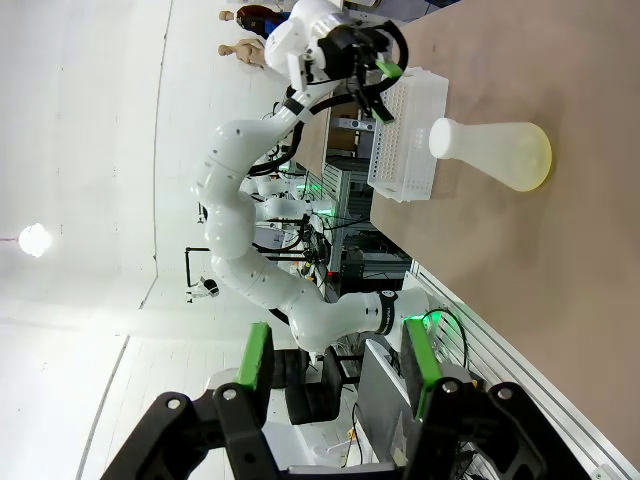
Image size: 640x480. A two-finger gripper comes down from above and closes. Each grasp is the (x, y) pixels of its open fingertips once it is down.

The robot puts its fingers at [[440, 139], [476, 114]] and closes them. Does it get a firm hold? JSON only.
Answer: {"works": true}

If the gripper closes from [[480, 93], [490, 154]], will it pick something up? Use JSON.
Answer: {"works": false, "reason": "misses"}

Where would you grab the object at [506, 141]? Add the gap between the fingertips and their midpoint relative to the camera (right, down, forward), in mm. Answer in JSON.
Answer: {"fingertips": [[458, 111], [468, 167]], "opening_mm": 81, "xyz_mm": [178, -134, 424]}

